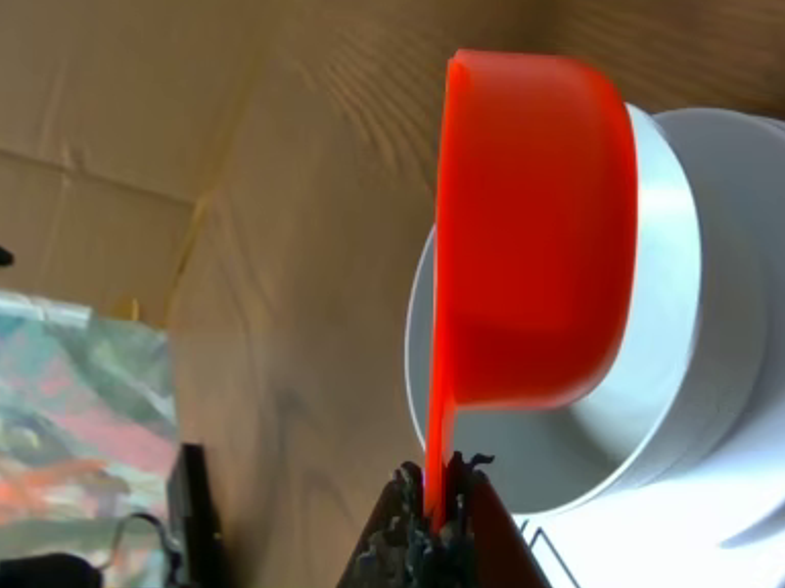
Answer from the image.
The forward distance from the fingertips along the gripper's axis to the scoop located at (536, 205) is 0.020 meters.
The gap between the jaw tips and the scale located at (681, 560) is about 0.137 meters.
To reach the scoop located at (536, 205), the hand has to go right.
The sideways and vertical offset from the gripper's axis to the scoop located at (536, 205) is 0.017 meters to the right and 0.043 meters up.
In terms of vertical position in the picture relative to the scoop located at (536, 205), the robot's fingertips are further down.
